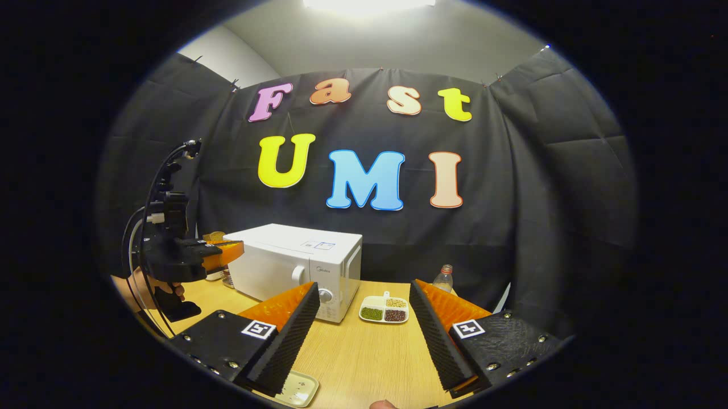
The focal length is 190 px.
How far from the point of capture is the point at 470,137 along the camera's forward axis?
742mm

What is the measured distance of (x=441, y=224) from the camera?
0.77 meters

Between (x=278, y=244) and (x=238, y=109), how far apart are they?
3.761 ft

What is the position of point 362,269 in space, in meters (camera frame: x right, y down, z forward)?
(-0.013, 0.328, 0.823)

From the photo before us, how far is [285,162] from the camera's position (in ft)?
2.75

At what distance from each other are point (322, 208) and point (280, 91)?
35.99 inches

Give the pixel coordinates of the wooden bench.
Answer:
(364, 358)

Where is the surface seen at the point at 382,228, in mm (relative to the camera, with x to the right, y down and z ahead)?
(77, 97, 808)

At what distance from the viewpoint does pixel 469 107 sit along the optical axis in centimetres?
74.3

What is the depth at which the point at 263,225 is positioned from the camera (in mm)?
864

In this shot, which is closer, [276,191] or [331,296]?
[331,296]

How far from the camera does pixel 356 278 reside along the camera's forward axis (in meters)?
0.58

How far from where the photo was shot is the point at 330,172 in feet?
2.70

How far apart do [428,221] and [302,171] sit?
0.65 metres

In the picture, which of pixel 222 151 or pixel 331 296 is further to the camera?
pixel 222 151

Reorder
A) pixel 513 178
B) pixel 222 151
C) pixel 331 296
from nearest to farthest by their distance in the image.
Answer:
pixel 331 296
pixel 513 178
pixel 222 151

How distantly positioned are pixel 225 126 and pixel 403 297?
1.51 metres

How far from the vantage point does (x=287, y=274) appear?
41.4cm

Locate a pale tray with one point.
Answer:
[299,389]
